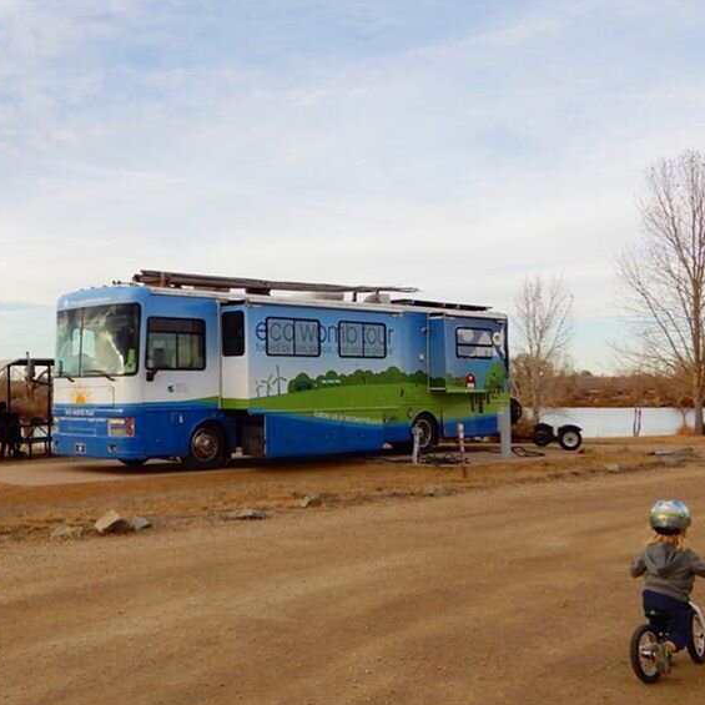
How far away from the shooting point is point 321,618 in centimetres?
772

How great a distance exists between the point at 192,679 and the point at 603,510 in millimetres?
8694

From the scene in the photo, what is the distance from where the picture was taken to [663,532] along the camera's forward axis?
20.8ft

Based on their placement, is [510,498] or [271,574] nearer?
[271,574]

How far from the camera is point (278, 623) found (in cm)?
756

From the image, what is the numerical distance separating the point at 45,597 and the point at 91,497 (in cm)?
739

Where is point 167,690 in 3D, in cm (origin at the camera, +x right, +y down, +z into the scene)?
(-104, 190, 600)

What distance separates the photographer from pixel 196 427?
60.9 feet

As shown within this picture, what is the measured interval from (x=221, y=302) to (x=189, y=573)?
32.6ft

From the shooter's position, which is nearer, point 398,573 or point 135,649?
point 135,649

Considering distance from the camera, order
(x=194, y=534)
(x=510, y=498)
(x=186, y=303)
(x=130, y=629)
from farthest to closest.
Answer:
(x=186, y=303), (x=510, y=498), (x=194, y=534), (x=130, y=629)

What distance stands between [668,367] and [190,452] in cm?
2830

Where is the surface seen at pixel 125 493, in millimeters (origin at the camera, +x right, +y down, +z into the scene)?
(-3425, 2126, 16069)

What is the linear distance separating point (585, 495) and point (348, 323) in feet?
21.3

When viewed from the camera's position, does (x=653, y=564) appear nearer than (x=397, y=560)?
Yes

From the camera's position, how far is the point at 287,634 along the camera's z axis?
725cm

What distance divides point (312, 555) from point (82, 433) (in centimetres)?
920

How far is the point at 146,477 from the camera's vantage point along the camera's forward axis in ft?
57.9

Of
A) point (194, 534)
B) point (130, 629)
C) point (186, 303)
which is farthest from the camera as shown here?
point (186, 303)

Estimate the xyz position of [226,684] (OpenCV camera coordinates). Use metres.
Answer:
(-0.72, 1.90, 6.10)

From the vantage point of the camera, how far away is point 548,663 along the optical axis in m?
6.54

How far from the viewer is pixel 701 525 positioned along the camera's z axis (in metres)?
12.4

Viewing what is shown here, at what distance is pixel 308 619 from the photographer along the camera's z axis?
768cm
